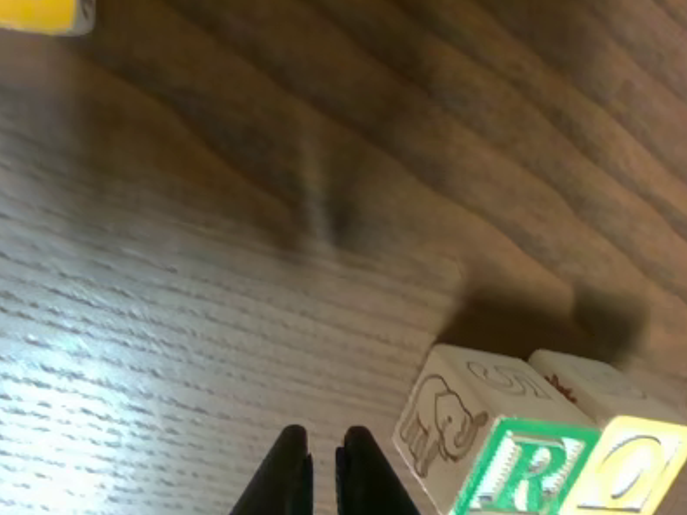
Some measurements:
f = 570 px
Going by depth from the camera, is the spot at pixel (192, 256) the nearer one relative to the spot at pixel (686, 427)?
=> Yes
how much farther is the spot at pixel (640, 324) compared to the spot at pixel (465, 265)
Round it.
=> 3 centimetres
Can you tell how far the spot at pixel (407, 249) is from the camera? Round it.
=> 13 centimetres
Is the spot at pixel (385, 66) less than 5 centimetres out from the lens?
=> No
